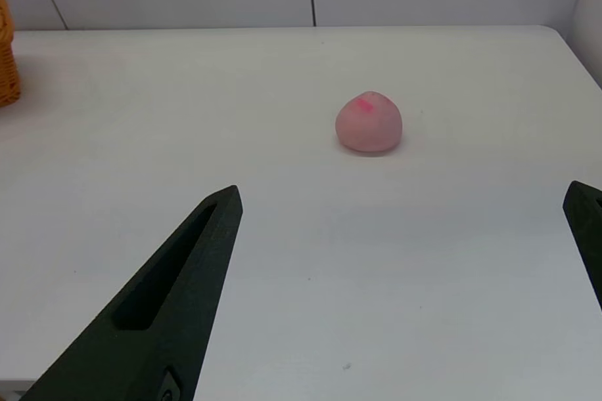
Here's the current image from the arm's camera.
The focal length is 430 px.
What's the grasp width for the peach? about 65 mm
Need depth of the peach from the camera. about 394 mm
